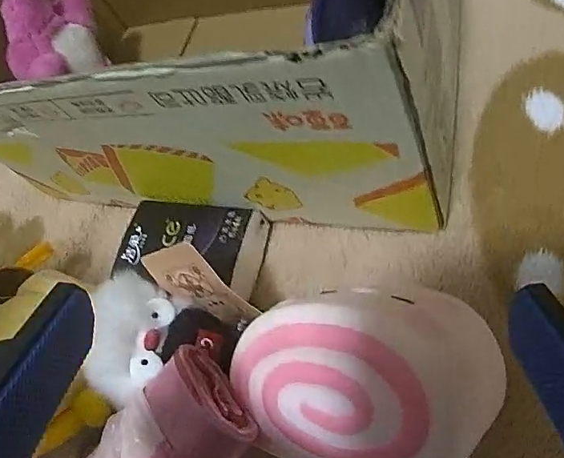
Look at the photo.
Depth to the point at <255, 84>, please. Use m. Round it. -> 0.12 m.
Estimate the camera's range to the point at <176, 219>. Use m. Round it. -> 0.22 m.
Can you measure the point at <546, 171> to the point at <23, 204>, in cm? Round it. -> 31 cm.
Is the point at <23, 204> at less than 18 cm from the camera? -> No.
